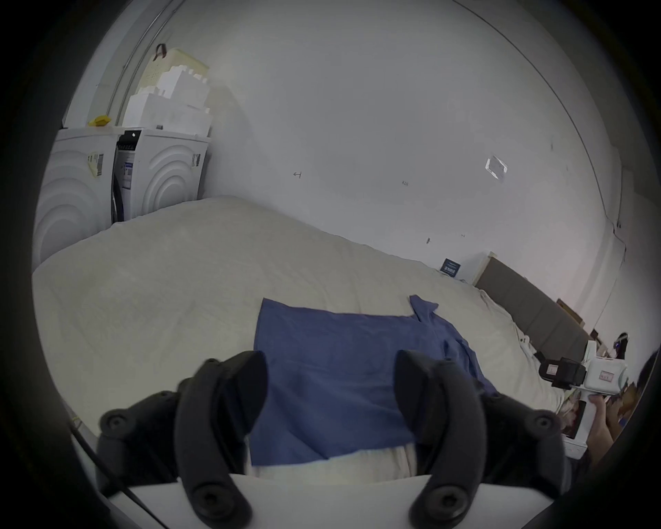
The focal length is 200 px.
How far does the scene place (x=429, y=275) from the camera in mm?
1105

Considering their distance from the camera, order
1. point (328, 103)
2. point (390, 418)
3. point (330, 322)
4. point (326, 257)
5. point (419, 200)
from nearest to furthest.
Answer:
1. point (390, 418)
2. point (330, 322)
3. point (326, 257)
4. point (328, 103)
5. point (419, 200)

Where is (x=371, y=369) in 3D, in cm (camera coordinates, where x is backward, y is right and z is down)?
(-34.6, 7.9, 20.6)

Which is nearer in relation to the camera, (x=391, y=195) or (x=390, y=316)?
(x=390, y=316)

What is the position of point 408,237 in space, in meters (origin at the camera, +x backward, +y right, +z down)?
(-1.266, 0.533, -0.190)

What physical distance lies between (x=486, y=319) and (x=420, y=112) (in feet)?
4.234

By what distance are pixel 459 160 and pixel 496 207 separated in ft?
1.743

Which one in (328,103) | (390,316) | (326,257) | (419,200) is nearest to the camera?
(390,316)

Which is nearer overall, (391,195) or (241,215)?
(241,215)

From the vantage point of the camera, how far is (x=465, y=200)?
1.149 meters

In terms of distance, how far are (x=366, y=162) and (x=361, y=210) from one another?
304 millimetres

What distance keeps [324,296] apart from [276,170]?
3.041 ft

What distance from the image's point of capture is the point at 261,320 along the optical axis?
1.195ft

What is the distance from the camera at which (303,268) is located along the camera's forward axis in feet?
2.010

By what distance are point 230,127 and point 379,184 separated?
41.06 inches

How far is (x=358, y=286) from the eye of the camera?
642 millimetres

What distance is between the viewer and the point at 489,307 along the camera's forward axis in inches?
36.91

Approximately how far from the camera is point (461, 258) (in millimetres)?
1336

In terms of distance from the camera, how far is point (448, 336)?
541mm

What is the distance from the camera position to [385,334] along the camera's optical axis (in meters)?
0.454

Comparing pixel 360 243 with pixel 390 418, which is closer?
pixel 390 418

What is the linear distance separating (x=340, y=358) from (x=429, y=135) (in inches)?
52.96

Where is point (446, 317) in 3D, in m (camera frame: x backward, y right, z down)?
(-0.674, 0.456, 0.209)
